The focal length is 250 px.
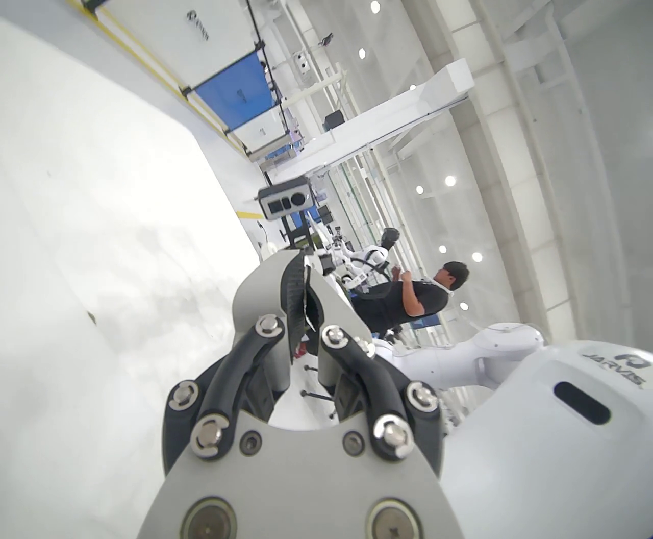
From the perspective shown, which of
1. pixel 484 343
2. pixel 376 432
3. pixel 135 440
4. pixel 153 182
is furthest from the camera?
pixel 484 343

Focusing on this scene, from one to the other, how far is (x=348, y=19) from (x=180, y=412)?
654.6 cm

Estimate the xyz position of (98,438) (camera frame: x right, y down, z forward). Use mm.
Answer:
(-157, 124, 168)

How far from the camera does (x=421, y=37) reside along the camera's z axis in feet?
10.971

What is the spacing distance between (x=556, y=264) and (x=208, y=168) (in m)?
4.667

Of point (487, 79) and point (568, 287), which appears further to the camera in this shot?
point (568, 287)

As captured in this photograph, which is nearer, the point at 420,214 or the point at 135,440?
the point at 135,440

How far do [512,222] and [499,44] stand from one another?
2.330 metres

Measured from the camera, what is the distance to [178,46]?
7.254ft

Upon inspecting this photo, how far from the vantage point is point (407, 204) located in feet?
17.947

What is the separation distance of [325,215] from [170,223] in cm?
492.0

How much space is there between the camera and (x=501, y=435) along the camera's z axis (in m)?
0.289

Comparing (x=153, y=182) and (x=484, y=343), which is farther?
(x=484, y=343)

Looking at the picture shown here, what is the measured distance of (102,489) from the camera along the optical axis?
0.500ft

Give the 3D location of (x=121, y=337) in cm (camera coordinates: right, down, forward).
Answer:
(-17.9, 6.2, 22.6)

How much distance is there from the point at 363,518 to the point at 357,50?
644.2cm

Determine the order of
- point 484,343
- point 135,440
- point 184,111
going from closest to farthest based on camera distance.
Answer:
point 135,440 → point 484,343 → point 184,111

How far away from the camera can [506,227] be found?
3.697 meters

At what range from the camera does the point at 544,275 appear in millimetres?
3364

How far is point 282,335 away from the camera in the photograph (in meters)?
0.086

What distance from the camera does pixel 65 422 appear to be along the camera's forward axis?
0.152 m

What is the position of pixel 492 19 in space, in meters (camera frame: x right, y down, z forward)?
(2.201, -3.018, 2.563)

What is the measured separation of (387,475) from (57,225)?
12.05 inches
